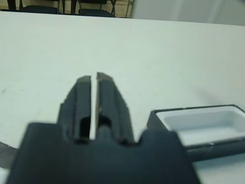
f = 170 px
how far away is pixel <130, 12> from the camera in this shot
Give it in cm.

259.8 centimeters.

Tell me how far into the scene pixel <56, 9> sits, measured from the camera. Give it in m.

2.115 meters.

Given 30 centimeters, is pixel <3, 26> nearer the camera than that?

No.

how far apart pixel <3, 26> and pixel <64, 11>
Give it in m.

2.229 meters.

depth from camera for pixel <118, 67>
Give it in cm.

30.2 centimeters.

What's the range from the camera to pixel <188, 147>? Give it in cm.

15.1 centimeters.

